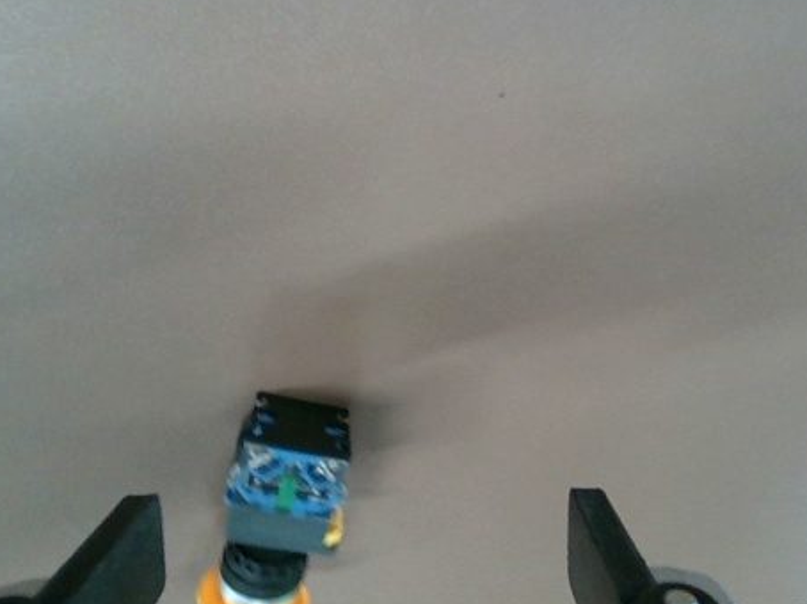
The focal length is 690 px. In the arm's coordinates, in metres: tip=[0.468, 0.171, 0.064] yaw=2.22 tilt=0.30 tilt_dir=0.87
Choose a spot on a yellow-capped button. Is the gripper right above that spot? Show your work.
Yellow-capped button: pixel (278, 516)
Going straight down, the gripper lands at: (366, 354)
Offset right in the picture ≈ -0.030 m
Offset up in the picture ≈ -0.041 m
Picture right, in the arm's axes = (cos(yaw), sin(yaw)) = (cos(2.22), sin(2.22)) = (-0.605, 0.797)
Picture up, in the arm's axes = (-sin(yaw), cos(yaw)) = (-0.797, -0.605)
Move = offset right · picture right + offset up · picture up = -0.030 · (-0.605, 0.797) + (-0.041) · (-0.797, -0.605) = (0.051, 0.001) m
Goal = tip + move = (0.468, 0.171) + (0.051, 0.001) = (0.519, 0.172) m
Length of the move = √(0.051² + 0.001²) = 0.051 m
Lined up (within 0.02 m)? 0.051 ≥ 0.02, so no
